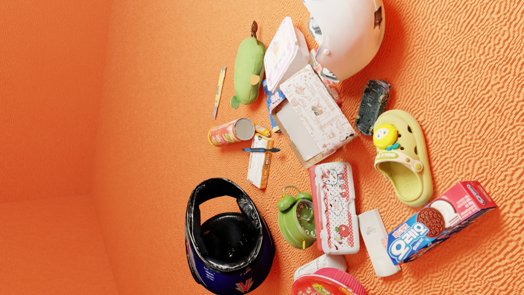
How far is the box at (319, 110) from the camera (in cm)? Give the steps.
Edges: (284, 81), (332, 153)
True span across the line of sight ~ 19.6 cm
Span in the image = sqrt((332 - 284)**2 + (153 - 81)**2) = 87 px
Focal length ~ 380 px
Distance from the camera = focal length * true span / span in the image = 380 * 19.6 / 87 = 85.6 cm
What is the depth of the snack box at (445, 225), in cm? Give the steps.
Edges: (387, 252), (485, 190)
True span across the line of sight ~ 20.5 cm
Span in the image = sqrt((485 - 387)**2 + (252 - 190)**2) = 116 px
Distance from the camera = focal length * true span / span in the image = 380 * 20.5 / 116 = 67.2 cm
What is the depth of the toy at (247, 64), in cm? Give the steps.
Edges: (254, 21), (245, 104)
True span across the line of sight ~ 24.1 cm
Span in the image = sqrt((254 - 245)**2 + (104 - 21)**2) = 83 px
Distance from the camera = focal length * true span / span in the image = 380 * 24.1 / 83 = 110.3 cm
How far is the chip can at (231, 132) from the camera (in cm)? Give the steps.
Edges: (207, 137), (254, 127)
True span across the line of sight ~ 15.2 cm
Span in the image = sqrt((254 - 207)**2 + (137 - 127)**2) = 48 px
Distance from the camera = focal length * true span / span in the image = 380 * 15.2 / 48 = 120.3 cm
